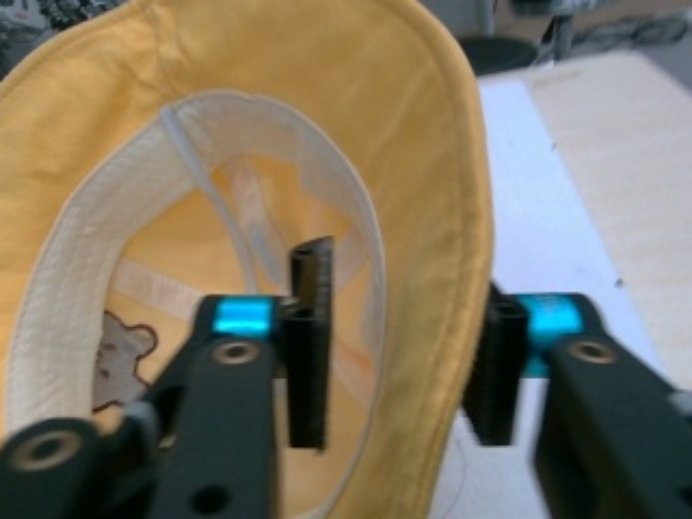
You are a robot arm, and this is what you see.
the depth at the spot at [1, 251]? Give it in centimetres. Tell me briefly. The spot at [1, 251] sits 18 centimeters from the camera.
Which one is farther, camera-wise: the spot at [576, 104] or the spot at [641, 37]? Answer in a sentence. Comparing the spot at [576, 104] with the spot at [641, 37], the object at greater depth is the spot at [641, 37].
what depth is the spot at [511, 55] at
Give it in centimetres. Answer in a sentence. The estimated depth of the spot at [511, 55] from the camera is 111 centimeters.
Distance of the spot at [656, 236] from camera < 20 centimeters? No.
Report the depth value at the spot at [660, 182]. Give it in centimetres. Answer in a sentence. Seen from the camera, the spot at [660, 182] lies at a depth of 28 centimeters.
